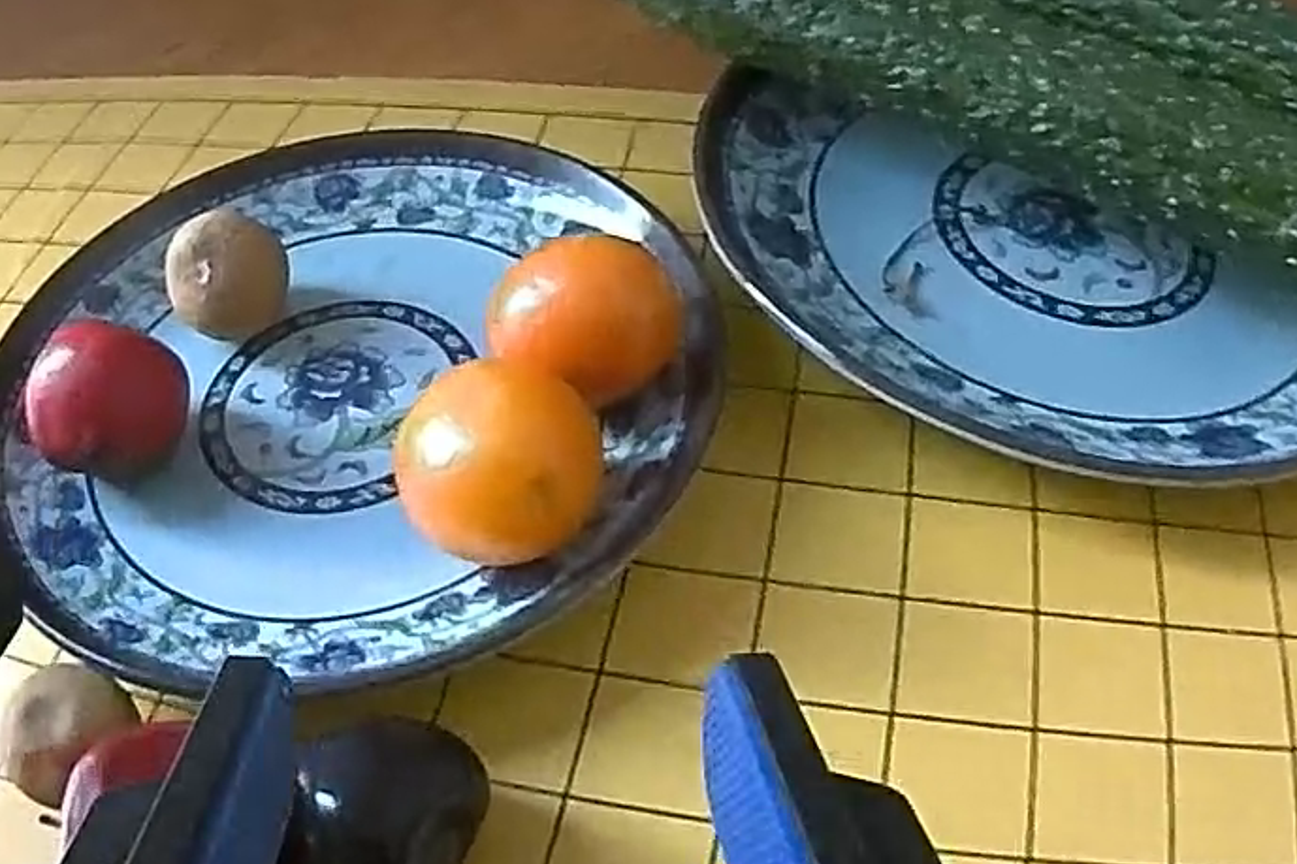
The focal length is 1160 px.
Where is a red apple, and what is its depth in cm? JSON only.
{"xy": [106, 400], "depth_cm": 19.8}
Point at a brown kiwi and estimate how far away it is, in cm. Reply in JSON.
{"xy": [228, 273], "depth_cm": 22.3}
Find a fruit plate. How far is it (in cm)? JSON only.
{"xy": [130, 612], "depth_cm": 18.8}
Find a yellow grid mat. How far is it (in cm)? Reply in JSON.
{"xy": [1072, 819], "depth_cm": 15.1}
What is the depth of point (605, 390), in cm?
20.0
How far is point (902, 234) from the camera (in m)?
0.24
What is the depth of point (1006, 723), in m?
0.16
